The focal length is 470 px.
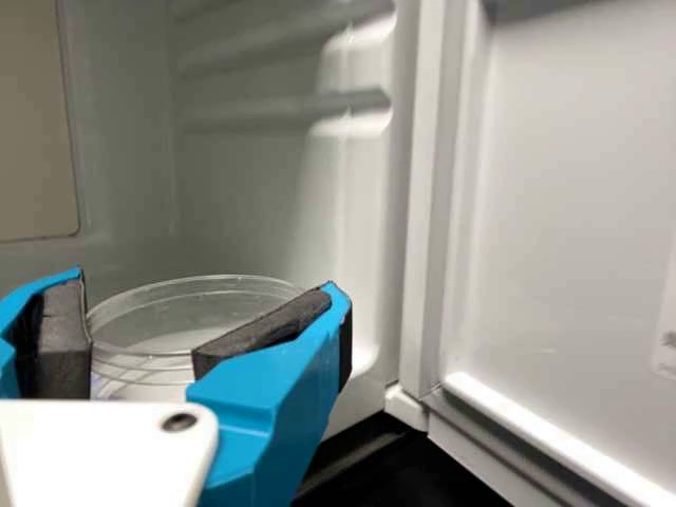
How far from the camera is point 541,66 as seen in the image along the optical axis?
16.9 cm

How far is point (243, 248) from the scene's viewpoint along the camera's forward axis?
13.95 inches

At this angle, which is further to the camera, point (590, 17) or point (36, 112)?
point (36, 112)

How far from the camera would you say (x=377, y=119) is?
0.759 ft

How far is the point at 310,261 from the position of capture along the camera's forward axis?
0.947 ft

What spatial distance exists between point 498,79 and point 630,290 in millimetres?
91

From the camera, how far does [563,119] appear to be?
0.164m

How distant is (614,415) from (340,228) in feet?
0.495

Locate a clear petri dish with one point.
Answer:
[181,318]

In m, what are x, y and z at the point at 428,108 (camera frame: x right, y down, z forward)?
(0.042, -0.064, 0.215)

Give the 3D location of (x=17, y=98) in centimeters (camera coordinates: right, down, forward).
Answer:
(-22.8, -10.9, 34.3)

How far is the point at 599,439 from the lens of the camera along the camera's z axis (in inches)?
6.62

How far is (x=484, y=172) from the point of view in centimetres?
19.6

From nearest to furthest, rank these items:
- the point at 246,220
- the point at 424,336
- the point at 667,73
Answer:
the point at 667,73 < the point at 424,336 < the point at 246,220

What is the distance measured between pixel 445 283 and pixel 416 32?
0.377ft

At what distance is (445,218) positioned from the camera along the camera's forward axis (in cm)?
21.6

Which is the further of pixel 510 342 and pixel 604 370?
pixel 510 342

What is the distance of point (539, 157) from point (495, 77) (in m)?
0.037
